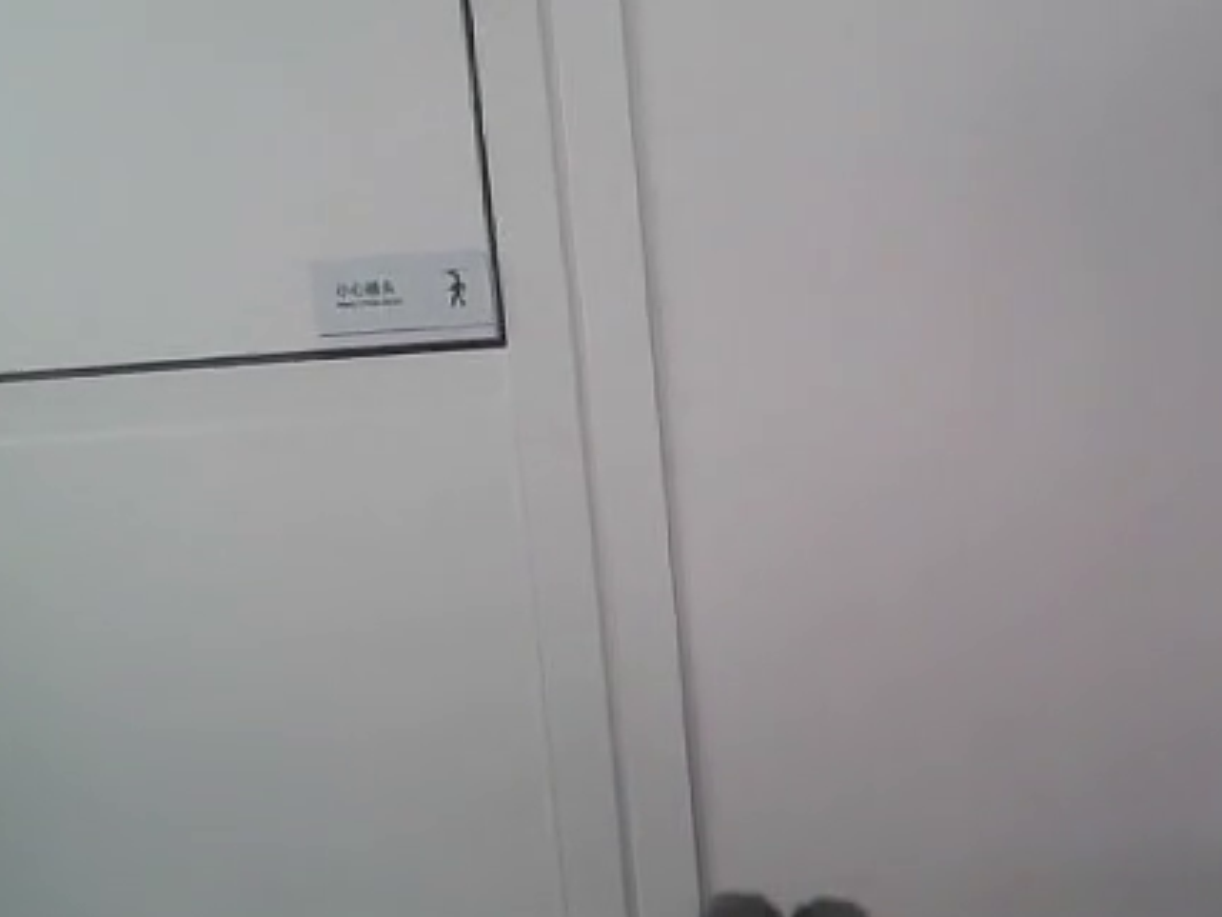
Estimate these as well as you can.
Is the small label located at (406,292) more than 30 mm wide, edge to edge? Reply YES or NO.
YES

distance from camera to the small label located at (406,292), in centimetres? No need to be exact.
approximately 94 cm

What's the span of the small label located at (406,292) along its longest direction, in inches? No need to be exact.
approximately 5 in

